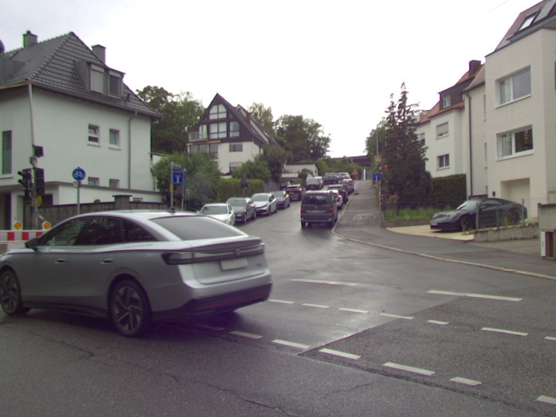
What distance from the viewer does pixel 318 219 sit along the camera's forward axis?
27.2m

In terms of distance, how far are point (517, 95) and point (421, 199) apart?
26.5ft

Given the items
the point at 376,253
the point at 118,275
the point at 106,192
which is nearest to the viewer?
the point at 118,275

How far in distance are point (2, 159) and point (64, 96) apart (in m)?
4.50

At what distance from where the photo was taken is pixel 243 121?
77088 millimetres

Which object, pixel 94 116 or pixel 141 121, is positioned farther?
pixel 141 121

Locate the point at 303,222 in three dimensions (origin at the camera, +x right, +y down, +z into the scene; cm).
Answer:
(141, 75, 2741)

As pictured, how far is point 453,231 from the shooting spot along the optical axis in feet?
71.3

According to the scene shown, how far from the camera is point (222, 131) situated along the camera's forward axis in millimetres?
69835

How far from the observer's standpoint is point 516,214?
21485 millimetres

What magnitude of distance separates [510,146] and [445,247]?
49.4 ft

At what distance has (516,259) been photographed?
13076mm

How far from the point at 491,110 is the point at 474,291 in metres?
22.9

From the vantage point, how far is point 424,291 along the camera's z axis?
28.8 feet

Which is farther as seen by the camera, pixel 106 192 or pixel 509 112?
pixel 509 112

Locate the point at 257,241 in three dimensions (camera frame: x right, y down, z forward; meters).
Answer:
(-0.21, 0.35, 5.29)

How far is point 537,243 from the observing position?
1638 cm

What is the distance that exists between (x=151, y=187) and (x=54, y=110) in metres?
7.67

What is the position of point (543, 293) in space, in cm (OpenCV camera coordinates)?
(440, 136, 805)

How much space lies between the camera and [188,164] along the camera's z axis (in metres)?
27.4

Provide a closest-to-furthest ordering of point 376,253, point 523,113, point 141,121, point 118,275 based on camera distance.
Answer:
point 118,275, point 376,253, point 523,113, point 141,121

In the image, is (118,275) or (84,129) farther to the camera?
(84,129)

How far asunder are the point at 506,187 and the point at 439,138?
19.0m
